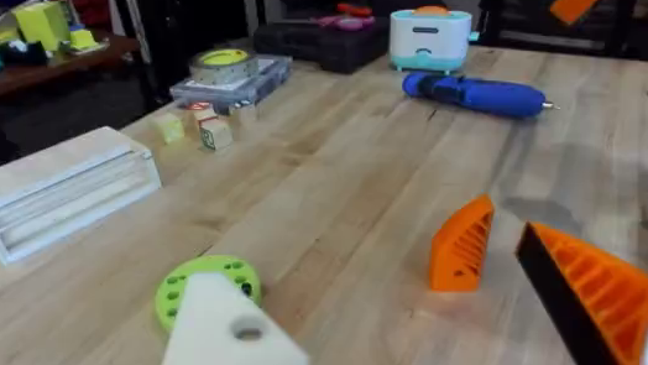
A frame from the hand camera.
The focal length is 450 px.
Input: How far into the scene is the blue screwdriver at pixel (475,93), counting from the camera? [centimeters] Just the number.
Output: 64.0
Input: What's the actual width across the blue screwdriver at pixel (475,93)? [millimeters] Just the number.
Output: 45
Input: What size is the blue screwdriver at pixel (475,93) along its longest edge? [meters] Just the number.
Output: 0.208
